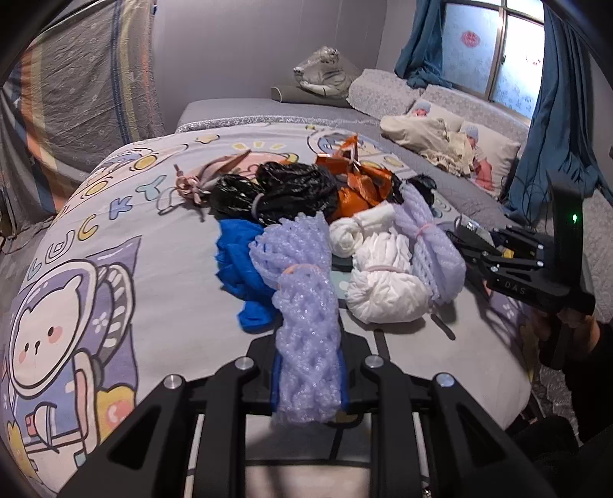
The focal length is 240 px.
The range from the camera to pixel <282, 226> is 0.14 meters.
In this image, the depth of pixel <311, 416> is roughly 0.07 meters.
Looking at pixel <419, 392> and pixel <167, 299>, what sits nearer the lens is pixel <419, 392>.
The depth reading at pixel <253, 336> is 0.15 meters.
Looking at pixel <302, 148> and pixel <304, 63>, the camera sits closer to pixel <302, 148>.
